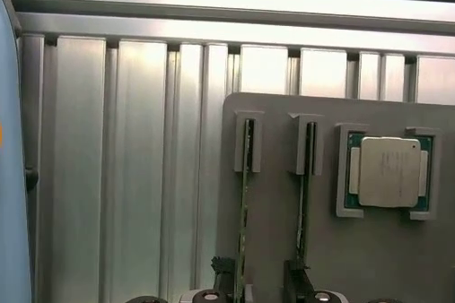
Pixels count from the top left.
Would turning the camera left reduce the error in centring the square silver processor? no
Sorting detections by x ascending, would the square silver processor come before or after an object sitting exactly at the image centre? after
